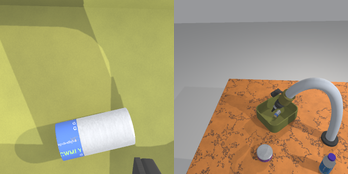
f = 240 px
the bin at (80, 65) camera range (centimeters) ... 18.5
the battery at (95, 134) camera depth (centimeters) ... 15.4
pixel (121, 90) distance from viewpoint (centimeters) ... 18.3
depth reading for pixel (163, 153) (centimeters) ... 17.8
pixel (13, 172) depth from viewpoint (centimeters) ... 17.6
pixel (72, 24) z distance from camera (centimeters) ... 18.8
depth to pixel (163, 8) (centimeters) ... 18.8
